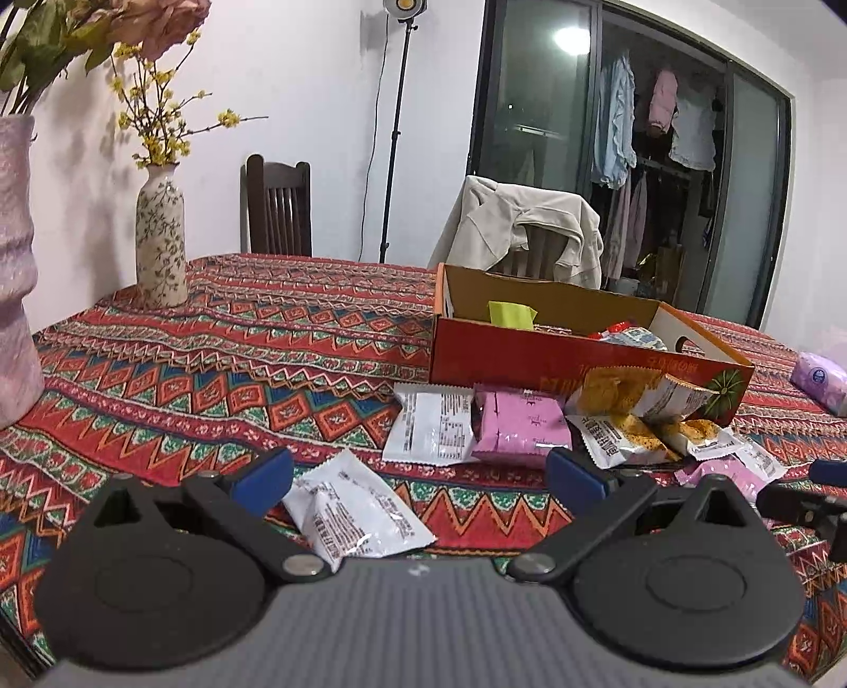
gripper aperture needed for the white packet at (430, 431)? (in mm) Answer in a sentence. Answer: To grasp the white packet at (430, 431), the gripper must open about 52 mm.
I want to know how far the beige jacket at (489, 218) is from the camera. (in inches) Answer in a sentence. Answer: The beige jacket at (489, 218) appears at a camera distance of 49.2 in.
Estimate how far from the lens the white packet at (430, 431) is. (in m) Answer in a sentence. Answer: In camera coordinates, the white packet at (430, 431) has a depth of 0.261 m.
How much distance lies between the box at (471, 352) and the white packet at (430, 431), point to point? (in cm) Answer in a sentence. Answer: The distance from the box at (471, 352) to the white packet at (430, 431) is 7.4 cm.
